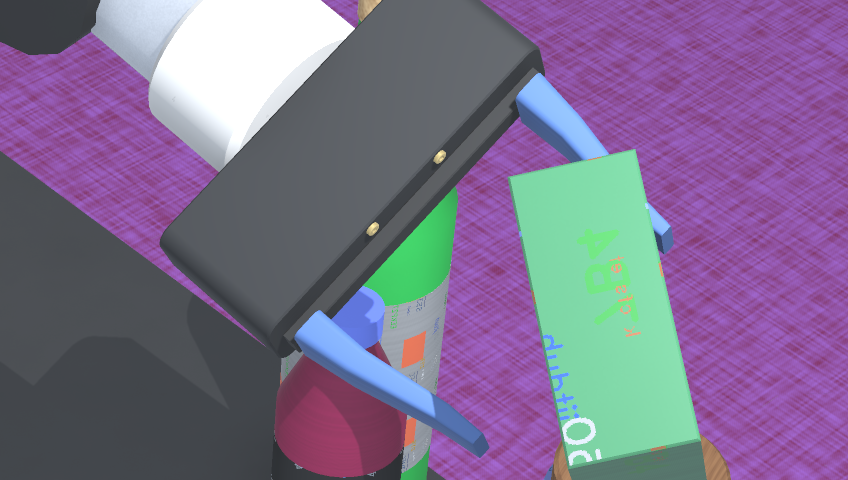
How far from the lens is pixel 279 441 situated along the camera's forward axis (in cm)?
120.8

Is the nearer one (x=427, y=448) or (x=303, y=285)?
(x=303, y=285)

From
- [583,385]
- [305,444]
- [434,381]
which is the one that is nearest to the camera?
[583,385]

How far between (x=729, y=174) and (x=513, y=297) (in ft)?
1.107

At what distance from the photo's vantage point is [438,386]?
8.588 feet

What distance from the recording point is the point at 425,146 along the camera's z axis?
92.1 cm

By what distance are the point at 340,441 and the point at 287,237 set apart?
283 mm

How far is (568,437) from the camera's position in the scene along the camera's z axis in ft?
2.657

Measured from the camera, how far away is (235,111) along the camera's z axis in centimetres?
92.1

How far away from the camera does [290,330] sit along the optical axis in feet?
3.017

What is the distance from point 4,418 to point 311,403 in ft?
0.816

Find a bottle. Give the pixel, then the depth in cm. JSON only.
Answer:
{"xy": [338, 413], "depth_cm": 118.3}

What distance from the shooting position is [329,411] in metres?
1.183

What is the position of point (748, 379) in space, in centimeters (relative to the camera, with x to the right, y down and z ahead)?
(32.1, 13.8, 266.4)

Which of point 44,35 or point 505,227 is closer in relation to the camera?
point 44,35

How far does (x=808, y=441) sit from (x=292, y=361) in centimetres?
139.9

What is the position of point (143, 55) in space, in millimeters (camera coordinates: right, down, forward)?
(-99, -65, 949)

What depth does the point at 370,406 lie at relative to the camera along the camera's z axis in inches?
46.66
